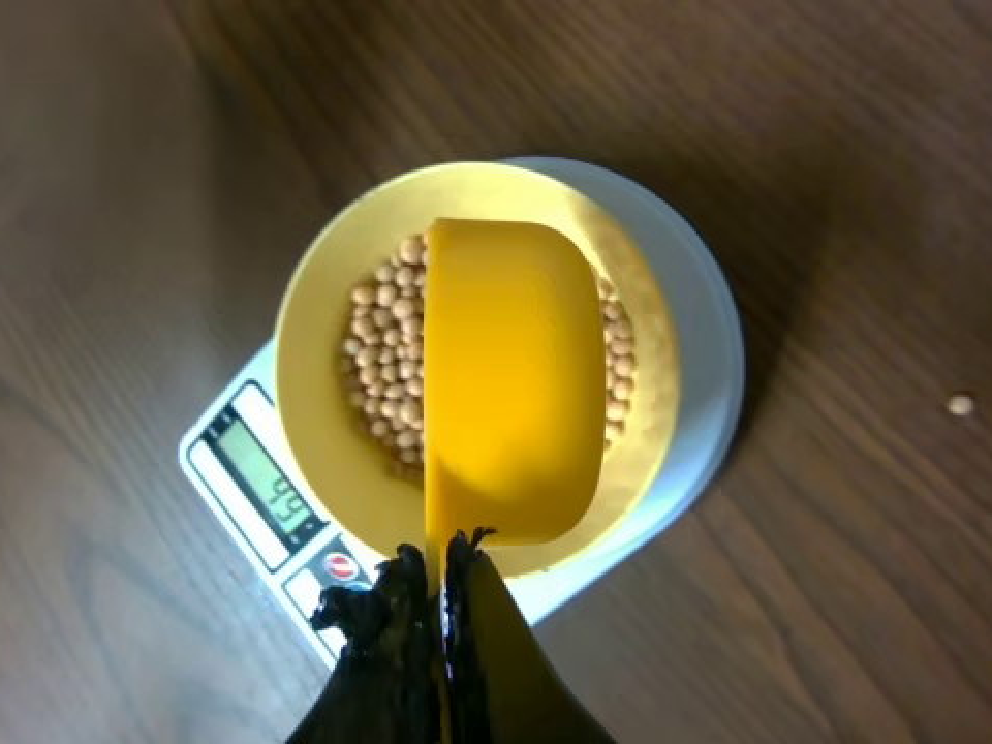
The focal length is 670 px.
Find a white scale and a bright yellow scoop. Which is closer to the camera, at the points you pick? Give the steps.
White scale: at (296, 546), depth ≈ 28.3 cm
Bright yellow scoop: at (513, 319), depth ≈ 11.4 cm
Comparison: 11.4 < 28.3
Closer: bright yellow scoop
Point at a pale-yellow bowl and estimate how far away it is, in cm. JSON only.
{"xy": [370, 499], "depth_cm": 21.6}
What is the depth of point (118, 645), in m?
0.337
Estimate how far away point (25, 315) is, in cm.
34.8
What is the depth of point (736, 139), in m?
0.240
